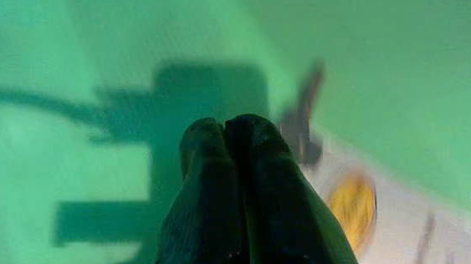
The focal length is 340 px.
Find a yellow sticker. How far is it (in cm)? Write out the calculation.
Location: (351, 202)
Edges: (341, 179), (371, 233)
Span in the image = sqrt((371 - 341)^2 + (233 - 179)^2) = 62 px
True span ≈ 2.1 cm
Depth = focal length * true span / span in the image = 340 * 2.1 / 62 = 11.5 cm
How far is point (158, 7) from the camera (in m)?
0.137
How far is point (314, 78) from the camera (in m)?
0.133
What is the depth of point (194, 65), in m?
0.130
